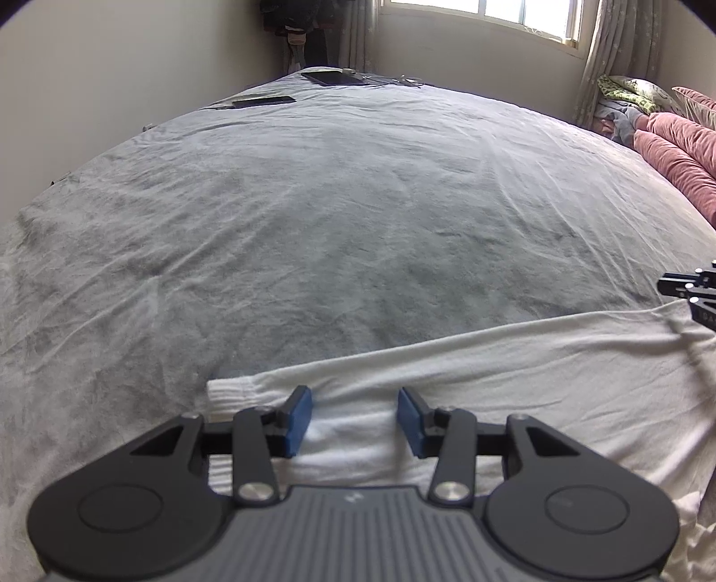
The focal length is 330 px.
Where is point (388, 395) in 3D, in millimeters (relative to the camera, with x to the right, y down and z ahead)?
(18, 39, 164)

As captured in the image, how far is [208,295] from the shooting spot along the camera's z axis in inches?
8.37

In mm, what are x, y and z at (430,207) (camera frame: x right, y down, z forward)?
(75, -104, 305)

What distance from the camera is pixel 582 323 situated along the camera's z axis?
0.20 m

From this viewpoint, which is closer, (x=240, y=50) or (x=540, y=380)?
(x=540, y=380)

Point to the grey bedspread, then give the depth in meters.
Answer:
(334, 201), 0.305 meters

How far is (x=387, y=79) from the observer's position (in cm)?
107.3

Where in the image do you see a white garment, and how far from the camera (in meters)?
(447, 376), 0.173 meters

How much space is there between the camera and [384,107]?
0.66 m

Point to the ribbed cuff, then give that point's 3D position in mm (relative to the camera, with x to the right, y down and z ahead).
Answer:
(226, 389), at (-62, 36, 154)

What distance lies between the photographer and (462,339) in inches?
7.46

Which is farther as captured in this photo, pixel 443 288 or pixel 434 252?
pixel 434 252

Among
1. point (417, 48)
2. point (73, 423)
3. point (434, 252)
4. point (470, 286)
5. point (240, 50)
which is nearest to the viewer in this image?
point (73, 423)

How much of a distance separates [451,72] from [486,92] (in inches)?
10.30

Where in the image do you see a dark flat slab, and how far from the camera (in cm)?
(263, 102), 70.5 cm

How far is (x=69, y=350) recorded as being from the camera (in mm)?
172

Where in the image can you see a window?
(491,12)

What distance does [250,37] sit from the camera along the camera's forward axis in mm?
1403

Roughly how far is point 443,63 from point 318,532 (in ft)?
7.94

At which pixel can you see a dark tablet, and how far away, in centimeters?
(332,79), 99.2 centimeters

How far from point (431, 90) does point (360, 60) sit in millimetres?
1127

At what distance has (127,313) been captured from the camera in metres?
0.20

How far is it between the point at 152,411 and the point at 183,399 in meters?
0.02
